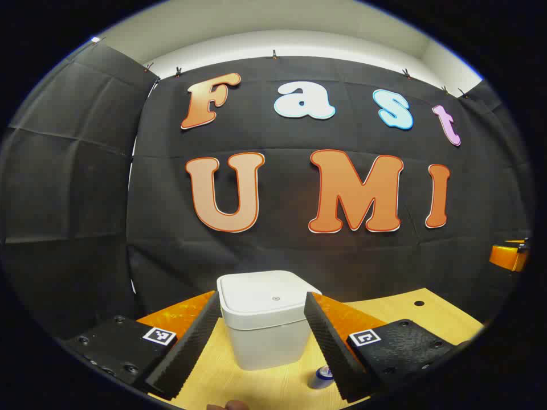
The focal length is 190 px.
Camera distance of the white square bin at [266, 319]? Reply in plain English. The white square bin at [266, 319] sits 277 mm from the camera.
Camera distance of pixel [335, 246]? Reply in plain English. Pixel [335, 246] sits 633 mm from the camera.
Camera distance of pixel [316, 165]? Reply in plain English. Pixel [316, 165] sits 614 mm from the camera.
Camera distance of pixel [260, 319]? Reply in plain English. Pixel [260, 319] sits 273 mm from the camera.
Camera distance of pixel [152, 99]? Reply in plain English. Pixel [152, 99] sits 633 mm from the camera.
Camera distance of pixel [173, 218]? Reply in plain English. Pixel [173, 218] sits 671 mm from the camera.
